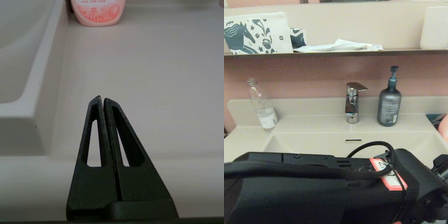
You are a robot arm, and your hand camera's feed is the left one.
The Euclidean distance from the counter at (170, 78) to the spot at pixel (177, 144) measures 0.114 m.
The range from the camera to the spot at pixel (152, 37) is 0.378 m.
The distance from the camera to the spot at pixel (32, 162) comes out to 0.182 m.
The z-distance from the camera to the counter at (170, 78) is 0.297 m.
